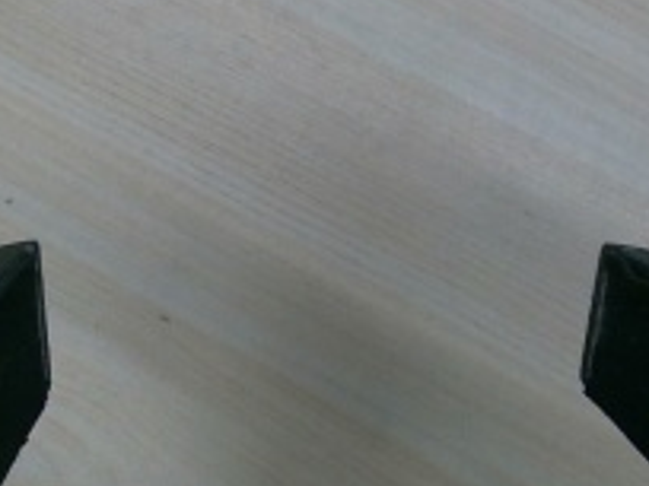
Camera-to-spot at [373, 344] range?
16.7 centimetres.
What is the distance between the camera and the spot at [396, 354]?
16.7 centimetres.
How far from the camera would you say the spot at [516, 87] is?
17.9 centimetres.
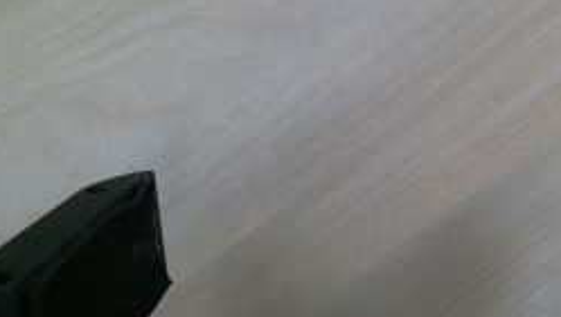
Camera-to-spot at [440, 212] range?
12.5 centimetres.
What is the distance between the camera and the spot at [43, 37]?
14.8 centimetres.
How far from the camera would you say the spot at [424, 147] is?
12.9 centimetres.
